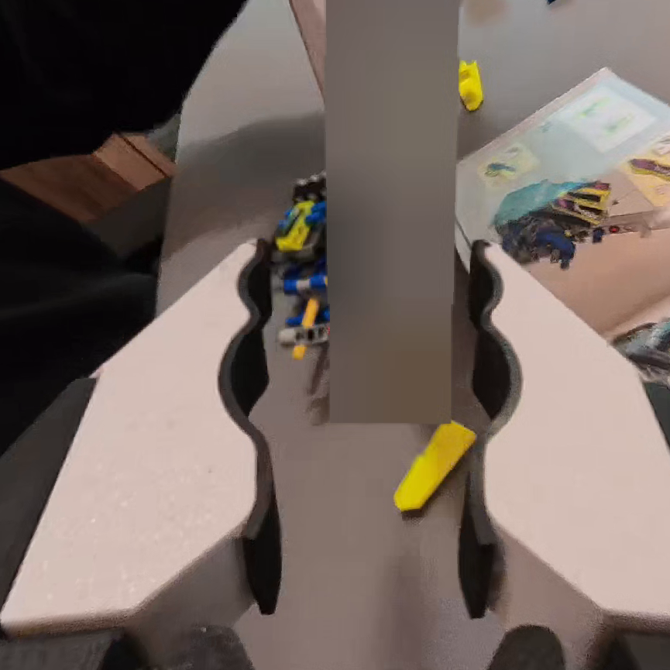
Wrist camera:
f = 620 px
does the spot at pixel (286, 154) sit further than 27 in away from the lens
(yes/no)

no

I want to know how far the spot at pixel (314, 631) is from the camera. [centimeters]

23.6

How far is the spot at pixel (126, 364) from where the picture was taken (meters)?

0.097

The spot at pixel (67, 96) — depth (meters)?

0.378

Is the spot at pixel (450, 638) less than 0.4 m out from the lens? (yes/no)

yes

